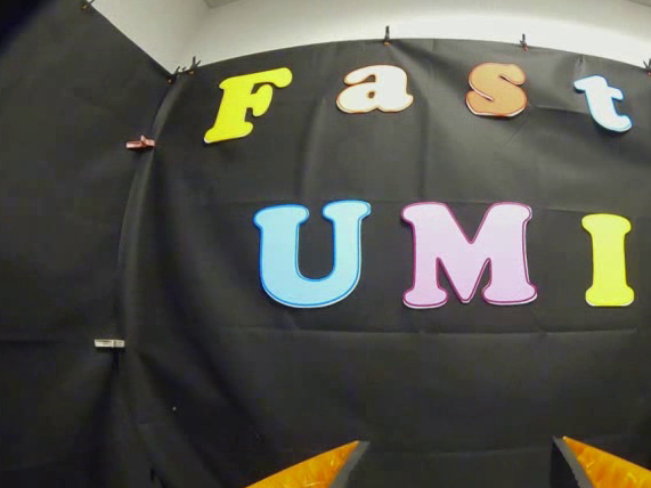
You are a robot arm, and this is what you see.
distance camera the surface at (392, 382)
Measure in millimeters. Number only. 924
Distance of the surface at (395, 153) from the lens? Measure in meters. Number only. 1.139
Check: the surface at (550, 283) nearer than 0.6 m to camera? no
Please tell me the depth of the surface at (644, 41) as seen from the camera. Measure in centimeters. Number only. 107.3
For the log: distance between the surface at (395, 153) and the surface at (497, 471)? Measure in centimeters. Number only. 116.2
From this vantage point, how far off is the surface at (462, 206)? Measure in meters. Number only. 1.033
